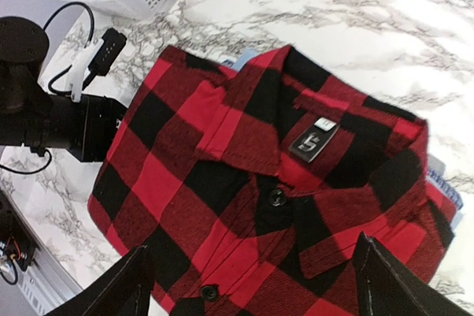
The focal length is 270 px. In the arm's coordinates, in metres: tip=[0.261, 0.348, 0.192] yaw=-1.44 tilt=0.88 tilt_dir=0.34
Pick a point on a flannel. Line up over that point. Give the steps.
Flannel: at (250, 228)
Spot straight below the gripper: (277, 250)
Gap right in the image ≈ -0.016 m
Gap up in the image ≈ 0.015 m
Image right, in the arm's axes = (cos(yaw), sin(yaw)) = (cos(-1.44), sin(-1.44)) = (0.130, -0.991)
Image up, in the arm's axes = (-sin(yaw), cos(yaw)) = (0.991, 0.130)
Move = gap right × image right + gap up × image up = -0.016 × (0.130, -0.991) + 0.015 × (0.991, 0.130) = (0.013, 0.018) m
Goal = tip + move = (0.261, 0.348) + (0.013, 0.018) = (0.274, 0.366) m
Length of the move = √(0.013² + 0.018²) = 0.022 m
Lined up to begin with (within 0.02 m)? 0.022 ≥ 0.02, so no
